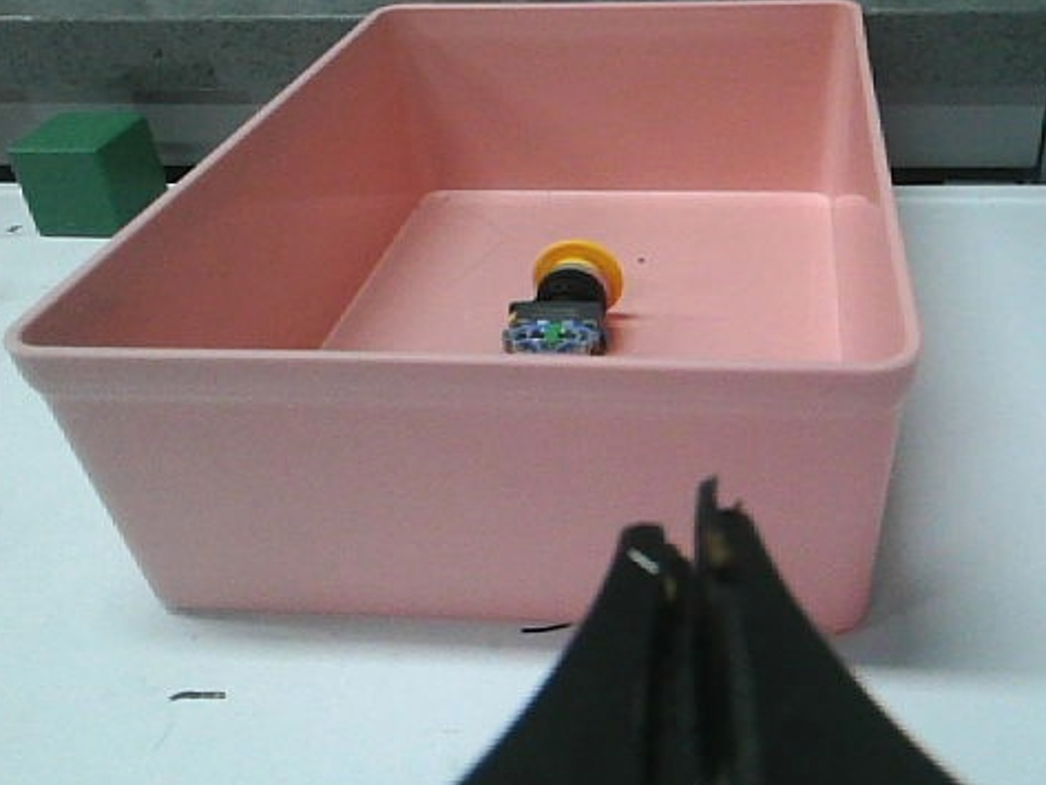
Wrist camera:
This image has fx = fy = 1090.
| distance between the button near (562, 301) and the pink bin near (478, 443) | 14.7 centimetres. |
| breadth of the pink bin near (478, 443) | 24.3 centimetres. |
| the button near (562, 301) z distance from camera | 43.5 centimetres. |
